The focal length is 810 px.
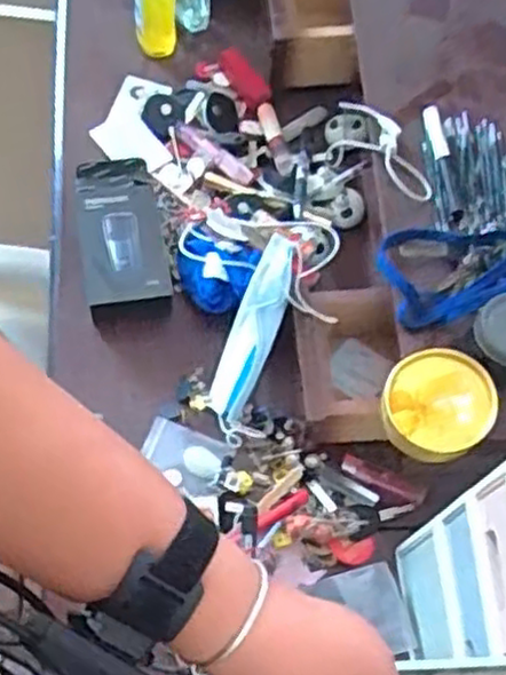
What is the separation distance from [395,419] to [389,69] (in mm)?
384

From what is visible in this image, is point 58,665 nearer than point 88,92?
Yes

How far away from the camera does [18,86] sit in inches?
54.75

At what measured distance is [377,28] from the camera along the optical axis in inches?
34.03

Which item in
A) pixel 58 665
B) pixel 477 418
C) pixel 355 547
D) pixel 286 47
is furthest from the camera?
pixel 286 47

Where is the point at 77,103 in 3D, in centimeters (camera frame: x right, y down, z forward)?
(-21.0, -27.2, 96.3)

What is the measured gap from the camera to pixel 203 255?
31.20 inches

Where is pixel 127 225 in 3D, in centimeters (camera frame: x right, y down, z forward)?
(-12.4, -10.7, 79.3)

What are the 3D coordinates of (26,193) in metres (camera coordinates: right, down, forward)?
(-0.416, -0.259, 1.467)

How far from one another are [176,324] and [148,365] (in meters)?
0.054

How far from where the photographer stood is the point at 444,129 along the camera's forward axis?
2.605 ft

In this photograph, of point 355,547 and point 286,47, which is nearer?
point 355,547

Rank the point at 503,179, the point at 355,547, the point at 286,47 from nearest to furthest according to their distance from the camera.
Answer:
the point at 355,547 < the point at 503,179 < the point at 286,47

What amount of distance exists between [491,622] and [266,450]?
27.9 centimetres

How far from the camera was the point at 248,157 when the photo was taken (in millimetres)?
877

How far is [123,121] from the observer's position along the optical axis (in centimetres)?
89.7

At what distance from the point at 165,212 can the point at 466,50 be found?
0.330 meters

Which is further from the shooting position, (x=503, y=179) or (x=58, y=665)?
(x=503, y=179)

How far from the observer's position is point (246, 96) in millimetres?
918

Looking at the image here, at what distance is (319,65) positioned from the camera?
890 mm

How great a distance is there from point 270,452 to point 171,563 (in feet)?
1.284

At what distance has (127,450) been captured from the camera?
1.261ft

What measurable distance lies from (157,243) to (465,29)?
36.9 centimetres
